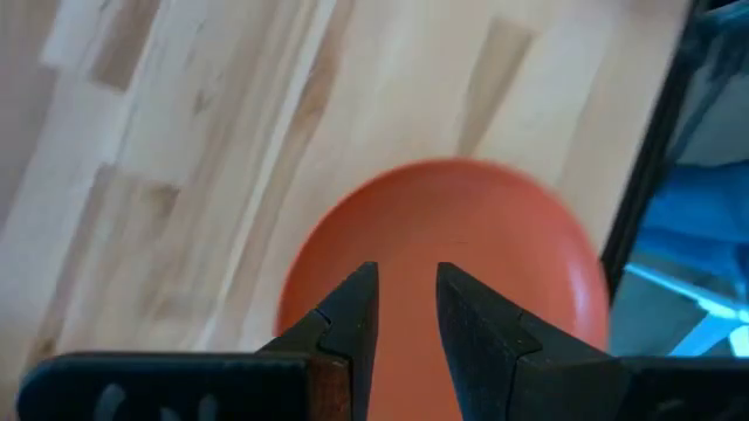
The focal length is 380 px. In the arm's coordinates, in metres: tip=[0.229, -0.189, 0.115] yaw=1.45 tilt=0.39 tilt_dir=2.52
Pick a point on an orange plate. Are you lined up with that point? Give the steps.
Orange plate: at (457, 211)
Going straight down, the gripper lands at: (358, 244)
Gap right in the picture ≈ 0.061 m
Gap up in the picture ≈ 0.019 m
Picture right, in the arm's axes = (cos(yaw), sin(yaw)) = (cos(1.45), sin(1.45)) = (0.121, 0.993)
Picture up, in the arm's axes = (-sin(yaw), cos(yaw)) = (-0.993, 0.121)
Move = gap right × picture right + gap up × picture up = 0.061 × (0.121, 0.993) + 0.019 × (-0.993, 0.121) = (-0.011, 0.063) m
New position = tip + move = (0.229, -0.189) + (-0.011, 0.063) = (0.218, -0.126) m
Distance to move = √((-0.011)² + 0.063²) = 0.064 m
Lined up (within 0.02 m)? 0.064 ≥ 0.02, so no
